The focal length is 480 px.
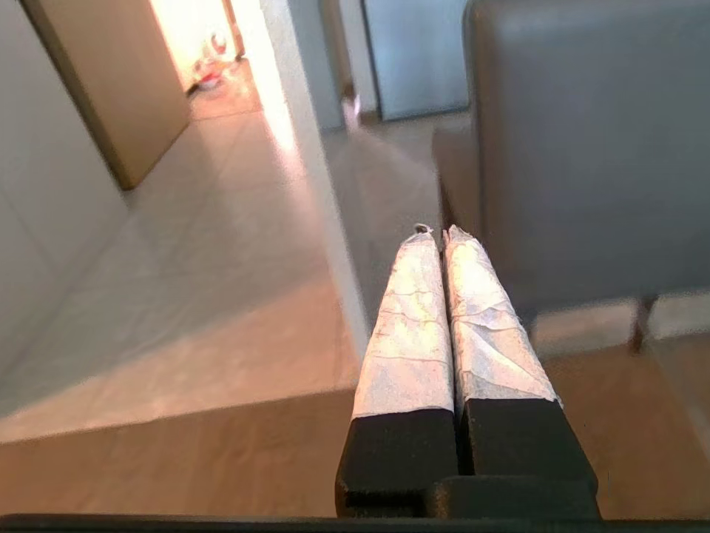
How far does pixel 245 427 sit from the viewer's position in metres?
1.067

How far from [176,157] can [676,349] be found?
8.072ft

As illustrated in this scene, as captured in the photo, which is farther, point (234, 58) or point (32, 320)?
point (234, 58)

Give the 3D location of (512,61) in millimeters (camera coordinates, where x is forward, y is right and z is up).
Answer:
(304, 102, 133)

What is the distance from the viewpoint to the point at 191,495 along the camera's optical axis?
964mm

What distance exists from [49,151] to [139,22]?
1.338 metres

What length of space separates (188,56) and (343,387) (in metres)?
3.496

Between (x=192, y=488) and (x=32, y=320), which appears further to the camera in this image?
(x=32, y=320)

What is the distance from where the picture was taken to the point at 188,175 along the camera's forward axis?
2.397 meters

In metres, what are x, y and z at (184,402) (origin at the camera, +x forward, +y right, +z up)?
(1.167, -0.401, -0.322)

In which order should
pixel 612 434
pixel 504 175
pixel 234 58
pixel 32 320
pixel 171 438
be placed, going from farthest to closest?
pixel 234 58 → pixel 32 320 → pixel 171 438 → pixel 612 434 → pixel 504 175

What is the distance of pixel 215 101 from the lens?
345.2 cm

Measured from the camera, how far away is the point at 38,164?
165.2 cm

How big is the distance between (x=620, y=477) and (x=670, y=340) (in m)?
0.380

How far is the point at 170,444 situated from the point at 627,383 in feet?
3.255

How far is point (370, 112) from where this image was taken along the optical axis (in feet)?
8.264

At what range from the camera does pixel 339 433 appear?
1011 mm

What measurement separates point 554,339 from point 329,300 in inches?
24.39

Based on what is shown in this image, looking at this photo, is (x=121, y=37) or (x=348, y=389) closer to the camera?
(x=348, y=389)

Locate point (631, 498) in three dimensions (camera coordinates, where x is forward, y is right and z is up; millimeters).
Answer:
(781, 477, -402)

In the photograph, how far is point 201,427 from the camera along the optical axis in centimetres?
109.4

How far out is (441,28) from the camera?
7.241 feet

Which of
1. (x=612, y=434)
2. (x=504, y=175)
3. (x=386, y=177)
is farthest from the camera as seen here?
(x=386, y=177)
